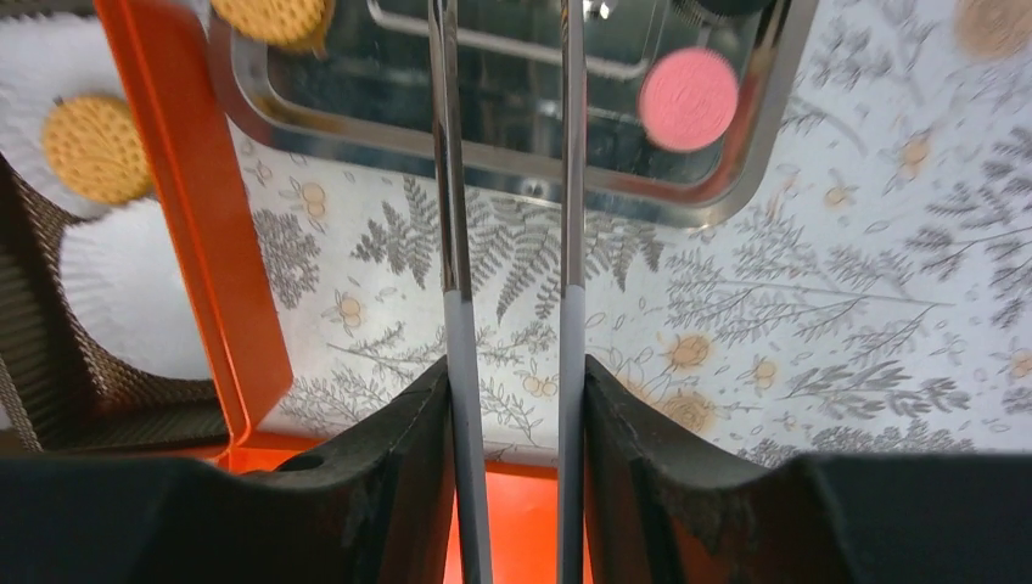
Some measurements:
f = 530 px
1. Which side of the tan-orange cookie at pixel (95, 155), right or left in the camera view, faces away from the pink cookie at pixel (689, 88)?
left
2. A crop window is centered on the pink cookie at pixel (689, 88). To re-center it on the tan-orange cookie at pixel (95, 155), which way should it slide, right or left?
left
